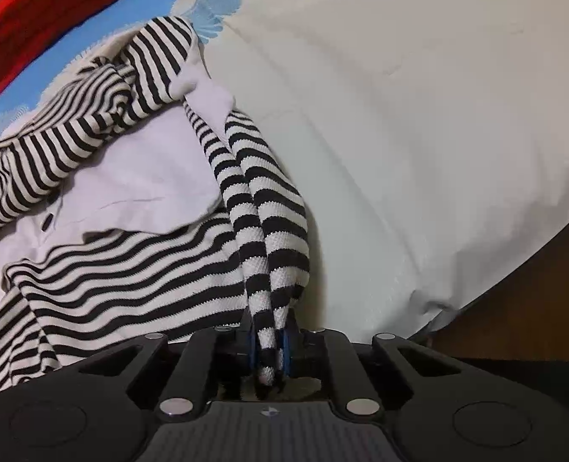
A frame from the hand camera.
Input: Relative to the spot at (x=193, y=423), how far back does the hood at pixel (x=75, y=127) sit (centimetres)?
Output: about 20.7 centimetres
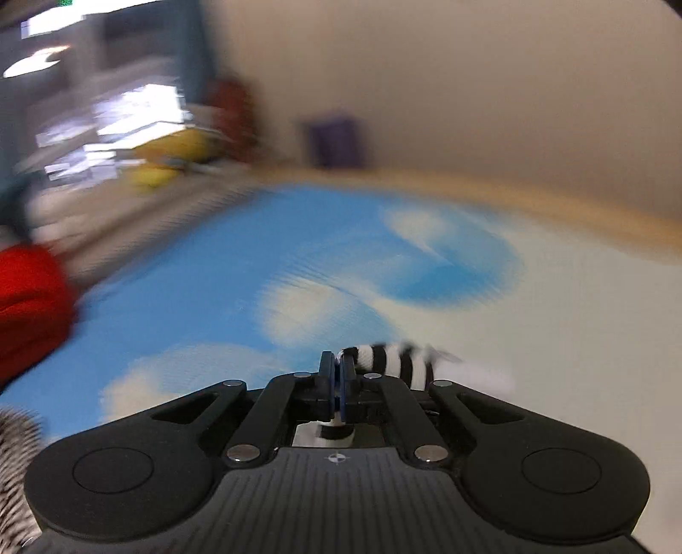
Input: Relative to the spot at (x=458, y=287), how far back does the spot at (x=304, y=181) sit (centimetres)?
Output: about 64.4 centimetres
